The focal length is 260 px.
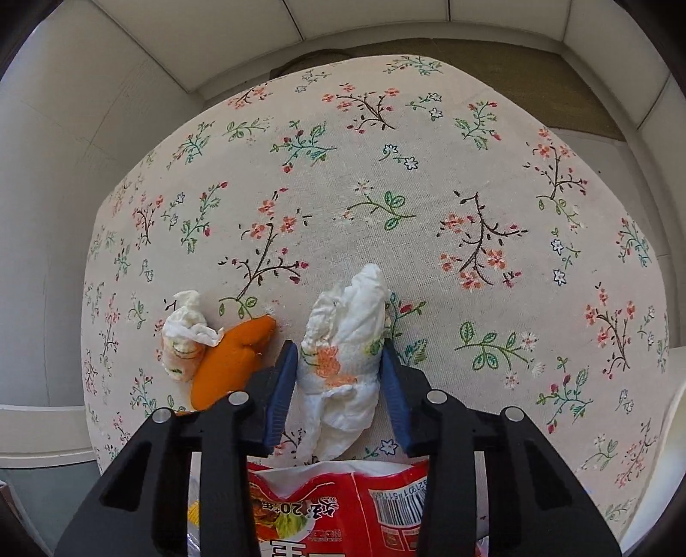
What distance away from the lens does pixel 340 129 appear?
0.490 ft

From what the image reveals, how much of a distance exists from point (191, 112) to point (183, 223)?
0.754 meters

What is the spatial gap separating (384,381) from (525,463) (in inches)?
2.55

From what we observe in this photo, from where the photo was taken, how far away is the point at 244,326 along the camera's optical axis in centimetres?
12.9

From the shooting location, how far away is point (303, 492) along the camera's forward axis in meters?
0.083

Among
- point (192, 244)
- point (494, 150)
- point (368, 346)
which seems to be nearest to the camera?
point (368, 346)

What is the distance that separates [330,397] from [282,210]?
105 millimetres

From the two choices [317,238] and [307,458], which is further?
[317,238]

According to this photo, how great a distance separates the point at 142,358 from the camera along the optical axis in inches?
6.54

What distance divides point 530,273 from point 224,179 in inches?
7.88

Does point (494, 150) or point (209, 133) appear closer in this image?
point (494, 150)

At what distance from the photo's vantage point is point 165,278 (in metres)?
0.166

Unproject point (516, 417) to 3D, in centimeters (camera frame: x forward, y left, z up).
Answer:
(6.0, -5.6, -4.2)

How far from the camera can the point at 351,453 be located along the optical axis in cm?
11.9

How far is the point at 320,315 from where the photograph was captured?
0.105m

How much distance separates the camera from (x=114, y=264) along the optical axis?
0.201 meters

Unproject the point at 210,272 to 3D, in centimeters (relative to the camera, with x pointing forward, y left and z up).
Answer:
(15.5, 8.1, 0.7)

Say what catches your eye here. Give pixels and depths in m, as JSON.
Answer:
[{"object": "red noodle cup", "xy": [338, 510], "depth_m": 0.078}, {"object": "crumpled white tissue", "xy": [347, 364], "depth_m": 0.103}, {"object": "smaller wadded tissue", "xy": [185, 338], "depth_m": 0.121}, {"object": "curved orange peel", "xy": [227, 364], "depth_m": 0.123}]
